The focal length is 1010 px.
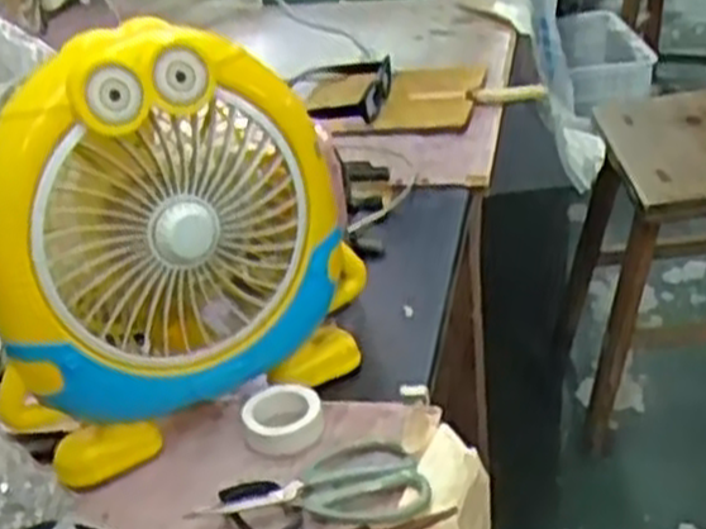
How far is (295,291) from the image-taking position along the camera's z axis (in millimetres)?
718

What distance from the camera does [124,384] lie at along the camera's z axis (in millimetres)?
670

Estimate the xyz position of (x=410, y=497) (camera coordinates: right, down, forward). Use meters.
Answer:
(0.036, 0.145, 0.625)

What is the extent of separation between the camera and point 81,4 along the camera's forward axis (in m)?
1.702

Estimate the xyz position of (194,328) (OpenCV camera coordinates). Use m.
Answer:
(-0.107, 0.043, 0.677)

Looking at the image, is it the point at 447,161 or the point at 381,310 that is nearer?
the point at 381,310

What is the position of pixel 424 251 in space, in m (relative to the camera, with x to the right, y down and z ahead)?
(0.066, -0.012, 0.930)

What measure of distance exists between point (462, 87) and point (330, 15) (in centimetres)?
44.0

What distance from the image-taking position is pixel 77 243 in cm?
65.3

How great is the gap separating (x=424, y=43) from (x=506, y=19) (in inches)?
4.83

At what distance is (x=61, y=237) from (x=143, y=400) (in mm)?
126

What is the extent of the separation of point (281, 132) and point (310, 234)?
3.10 inches

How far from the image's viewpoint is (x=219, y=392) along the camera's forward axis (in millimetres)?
726

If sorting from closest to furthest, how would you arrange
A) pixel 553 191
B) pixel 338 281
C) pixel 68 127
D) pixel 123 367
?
pixel 68 127 < pixel 123 367 < pixel 338 281 < pixel 553 191

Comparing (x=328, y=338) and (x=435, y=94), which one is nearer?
(x=328, y=338)

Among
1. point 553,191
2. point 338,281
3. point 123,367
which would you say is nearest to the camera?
point 123,367

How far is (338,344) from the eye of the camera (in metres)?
0.763

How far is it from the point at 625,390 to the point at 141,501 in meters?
1.390

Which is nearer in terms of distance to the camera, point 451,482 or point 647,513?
point 451,482

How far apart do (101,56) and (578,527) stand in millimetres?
1282

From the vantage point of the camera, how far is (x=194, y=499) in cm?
65.6

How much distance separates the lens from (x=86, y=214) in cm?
64.0

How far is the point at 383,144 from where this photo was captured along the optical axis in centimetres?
112.1
